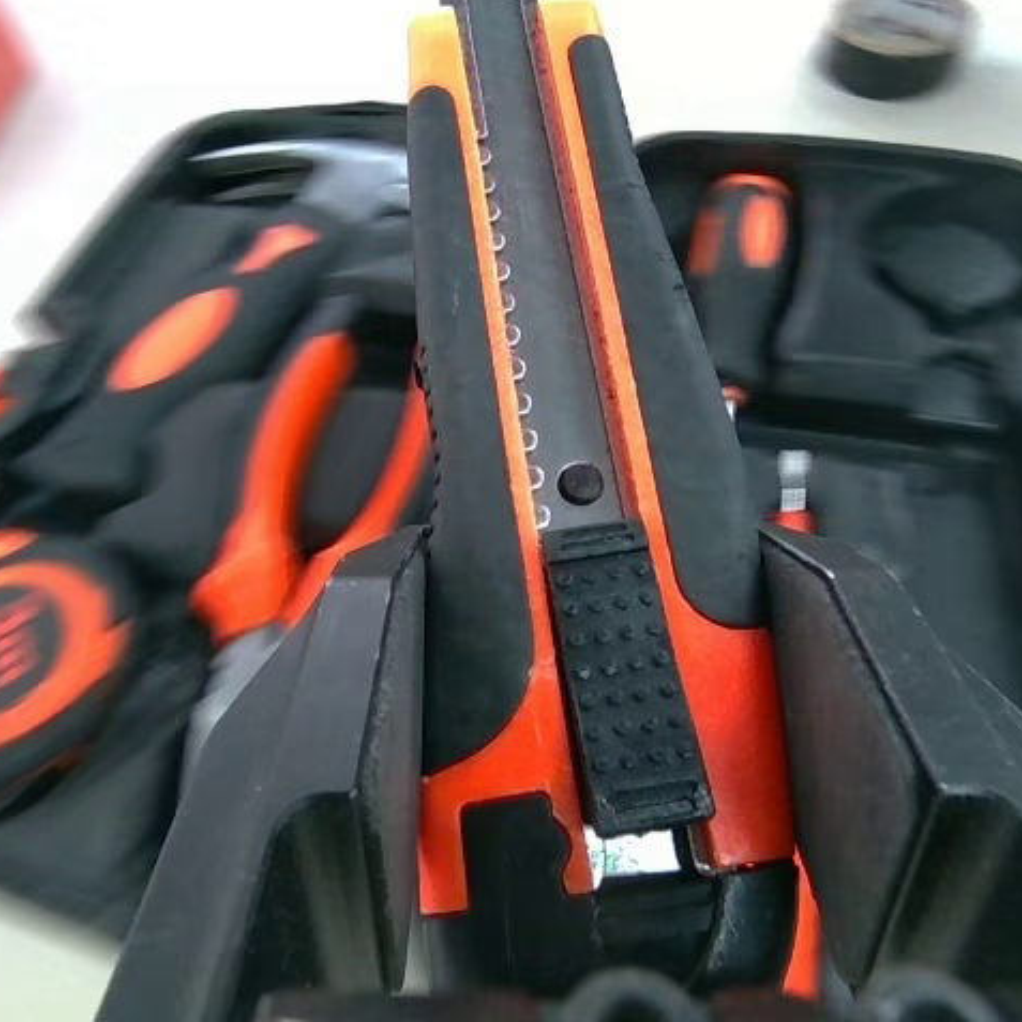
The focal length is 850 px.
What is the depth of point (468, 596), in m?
0.090
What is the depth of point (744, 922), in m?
0.079
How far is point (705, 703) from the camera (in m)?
0.084
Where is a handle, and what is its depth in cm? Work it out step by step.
Location: (221, 331)
Opposite edges: (57, 490), (329, 217)
Size in pixels = sqrt((329 - 57)^2 + (490 - 217)^2) = 385 px
True size ≈ 11.4 cm
Depth = focal length * true size / size in pixels = 850 * 11.4 / 385 = 25.2 cm
